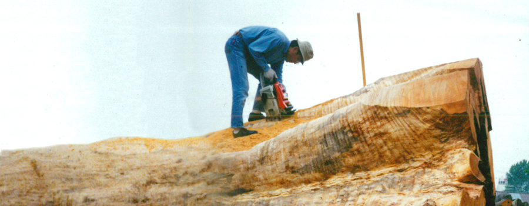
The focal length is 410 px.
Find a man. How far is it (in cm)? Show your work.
Pixel: (256, 63)
Edge pixels: (233, 134), (277, 29)
Span in the image = sqrt((277 - 233)^2 + (134 - 29)^2) = 114 px
Real span: about 117.5 cm
Depth = focal length * real span / span in the image = 410 * 117.5 / 114 = 422.6 cm
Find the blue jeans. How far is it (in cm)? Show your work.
Pixel: (239, 79)
Edge pixels: (235, 35), (243, 126)
Span in the image = sqrt((243 - 235)^2 + (126 - 35)^2) = 91 px
Real span: about 92.1 cm
Depth = focal length * real span / span in the image = 410 * 92.1 / 91 = 415.0 cm
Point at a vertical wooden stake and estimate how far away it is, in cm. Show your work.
Pixel: (361, 47)
Edge pixels: (358, 13), (365, 86)
Span in the image = sqrt((365 - 358)^2 + (86 - 13)^2) = 73 px
Real span: about 68.8 cm
Depth = focal length * real span / span in the image = 410 * 68.8 / 73 = 386.4 cm
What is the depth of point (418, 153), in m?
2.577
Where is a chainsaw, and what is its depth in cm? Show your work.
Pixel: (275, 100)
Edge pixels: (261, 73), (282, 116)
Span in the image = sqrt((282 - 261)^2 + (116 - 73)^2) = 48 px
Real span: about 50.7 cm
Depth = focal length * real span / span in the image = 410 * 50.7 / 48 = 433.1 cm
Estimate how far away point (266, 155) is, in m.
3.153
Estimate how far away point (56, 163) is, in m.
3.489
